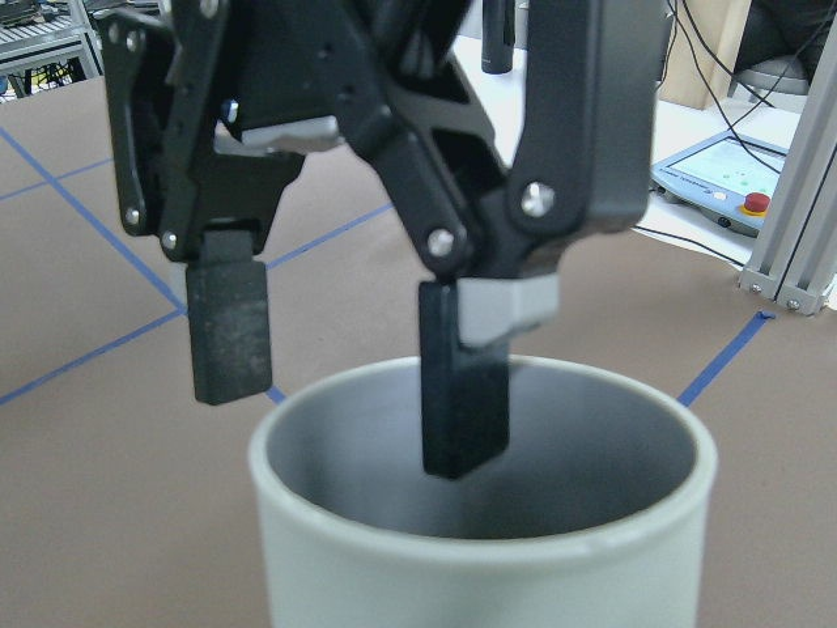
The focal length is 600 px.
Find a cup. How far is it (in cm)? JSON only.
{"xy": [394, 551], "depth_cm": 9.9}
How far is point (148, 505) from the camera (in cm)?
41.8
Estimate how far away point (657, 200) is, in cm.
88.2
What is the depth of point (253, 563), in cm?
38.0
